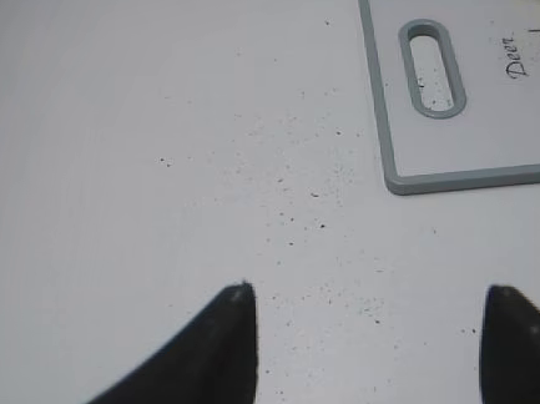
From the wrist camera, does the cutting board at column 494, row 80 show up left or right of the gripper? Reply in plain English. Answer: Looks like right.
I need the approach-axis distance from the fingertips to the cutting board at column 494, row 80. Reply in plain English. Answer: Close to 0.357 m.
